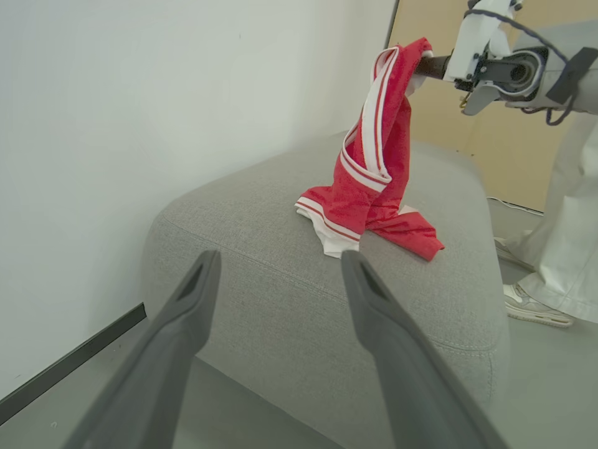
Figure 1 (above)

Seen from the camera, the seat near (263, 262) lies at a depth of forty centimetres.
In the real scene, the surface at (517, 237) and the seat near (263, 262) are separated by ninety-eight centimetres, point to point.
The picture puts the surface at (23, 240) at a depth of thirty-nine centimetres.
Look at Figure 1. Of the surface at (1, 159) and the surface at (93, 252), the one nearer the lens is the surface at (1, 159).
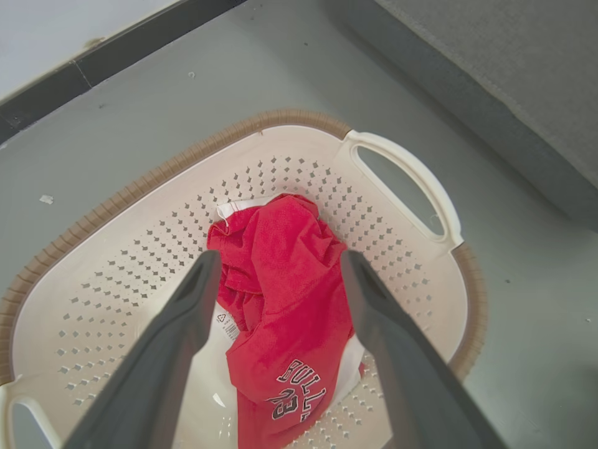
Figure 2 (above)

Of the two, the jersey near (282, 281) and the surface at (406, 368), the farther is the jersey near (282, 281).
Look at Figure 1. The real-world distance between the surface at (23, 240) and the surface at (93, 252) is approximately twelve centimetres.
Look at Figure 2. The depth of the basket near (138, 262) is twenty-six centimetres.
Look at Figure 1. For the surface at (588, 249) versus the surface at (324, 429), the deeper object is the surface at (588, 249).
